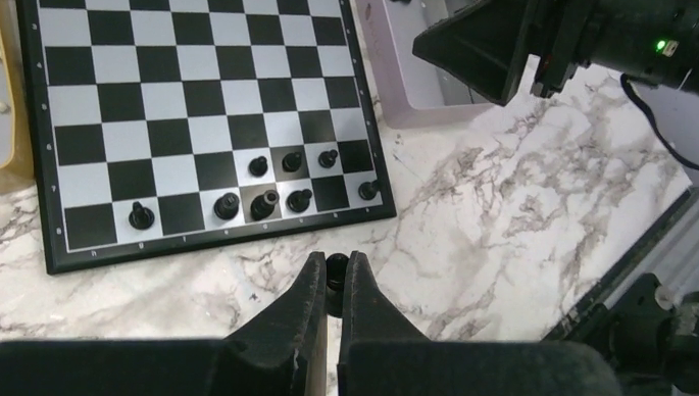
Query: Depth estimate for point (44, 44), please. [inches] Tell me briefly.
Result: Point (44, 44) is at a depth of 13.5 inches.
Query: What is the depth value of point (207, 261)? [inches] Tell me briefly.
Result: The distance between the lens and point (207, 261) is 14.4 inches.
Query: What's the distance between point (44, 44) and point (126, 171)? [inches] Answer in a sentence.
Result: Measured in 3D, the distance from point (44, 44) to point (126, 171) is 4.5 inches.
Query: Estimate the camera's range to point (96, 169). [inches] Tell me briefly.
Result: Point (96, 169) has a depth from the camera of 13.3 inches.
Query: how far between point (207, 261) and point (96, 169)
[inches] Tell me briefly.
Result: The distance from point (207, 261) to point (96, 169) is 4.3 inches.
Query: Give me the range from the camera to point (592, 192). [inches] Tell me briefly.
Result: The depth at point (592, 192) is 21.2 inches.
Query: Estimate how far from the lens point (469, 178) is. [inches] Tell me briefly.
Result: The distance from the camera to point (469, 178) is 18.8 inches.
